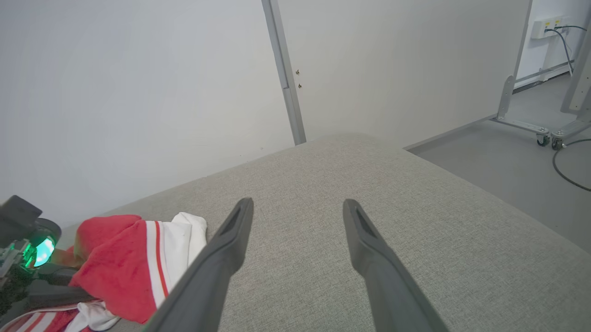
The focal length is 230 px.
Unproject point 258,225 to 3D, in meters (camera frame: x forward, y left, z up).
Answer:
(0.296, 0.046, -0.077)

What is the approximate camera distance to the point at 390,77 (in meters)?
0.79

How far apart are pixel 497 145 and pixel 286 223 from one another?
1.12 meters

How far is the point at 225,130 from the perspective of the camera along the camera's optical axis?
611mm

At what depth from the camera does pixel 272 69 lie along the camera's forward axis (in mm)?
592

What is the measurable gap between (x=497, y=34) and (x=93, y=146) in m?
1.39

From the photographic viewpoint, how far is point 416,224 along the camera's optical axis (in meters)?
0.26

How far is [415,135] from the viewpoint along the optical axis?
92.9cm

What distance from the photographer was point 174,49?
1.649 ft

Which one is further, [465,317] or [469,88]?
[469,88]

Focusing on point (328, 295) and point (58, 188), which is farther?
point (58, 188)

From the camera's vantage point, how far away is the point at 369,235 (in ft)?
0.28

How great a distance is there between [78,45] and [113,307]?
514mm

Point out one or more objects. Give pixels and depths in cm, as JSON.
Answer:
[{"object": "white wall", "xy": [138, 91], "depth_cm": 51.0}]

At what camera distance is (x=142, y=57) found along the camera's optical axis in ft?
1.60

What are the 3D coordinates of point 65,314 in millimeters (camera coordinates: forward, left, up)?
(219, 232, -150)

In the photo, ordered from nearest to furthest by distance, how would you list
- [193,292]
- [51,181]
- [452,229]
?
[193,292] < [452,229] < [51,181]

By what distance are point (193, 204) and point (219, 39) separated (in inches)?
15.10
